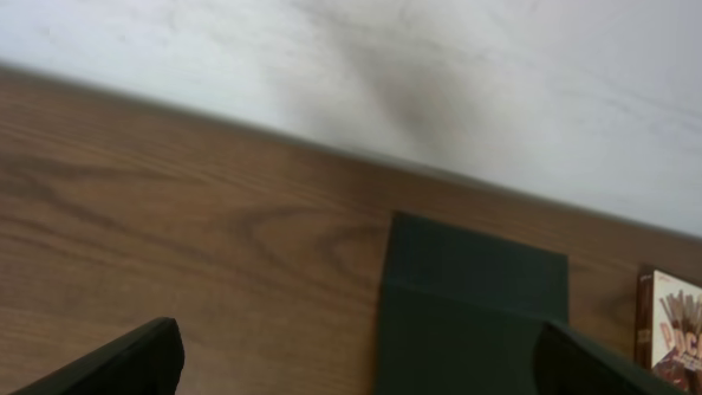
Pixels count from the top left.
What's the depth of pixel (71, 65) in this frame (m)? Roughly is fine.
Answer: Approximately 0.41 meters.
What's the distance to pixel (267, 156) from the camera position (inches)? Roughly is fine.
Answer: 16 inches.
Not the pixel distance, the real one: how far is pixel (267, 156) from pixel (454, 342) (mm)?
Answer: I get 263 millimeters.
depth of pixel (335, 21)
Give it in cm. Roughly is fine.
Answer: Its depth is about 30 centimeters.
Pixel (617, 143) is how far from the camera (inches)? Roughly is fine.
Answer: The depth is 14 inches.
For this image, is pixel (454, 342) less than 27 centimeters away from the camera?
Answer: no
